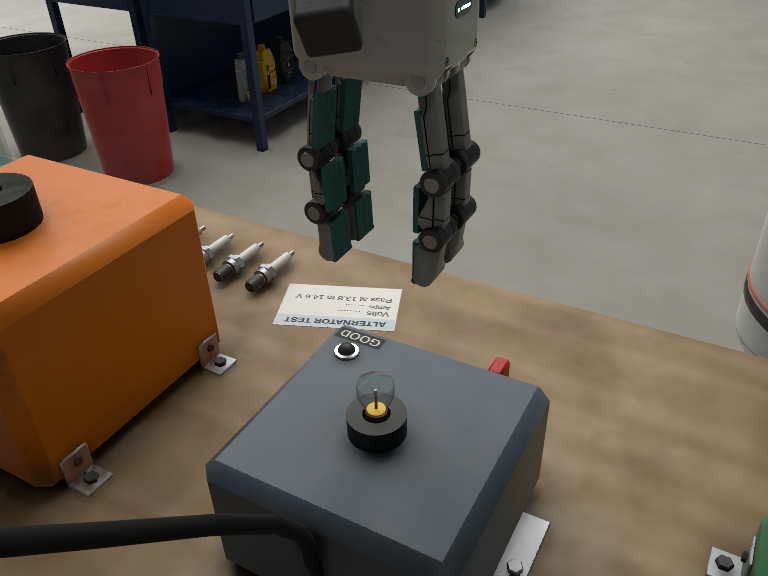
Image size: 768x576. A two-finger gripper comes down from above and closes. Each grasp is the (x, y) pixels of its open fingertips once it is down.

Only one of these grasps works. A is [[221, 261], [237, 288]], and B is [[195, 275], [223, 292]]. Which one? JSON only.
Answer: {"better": "A", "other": "slips"}

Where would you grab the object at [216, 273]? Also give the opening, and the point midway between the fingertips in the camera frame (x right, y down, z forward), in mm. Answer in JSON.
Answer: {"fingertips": [[238, 250], [268, 263]], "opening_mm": 49, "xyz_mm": [-155, -37, 846]}

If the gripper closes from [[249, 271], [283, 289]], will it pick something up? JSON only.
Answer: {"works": true}

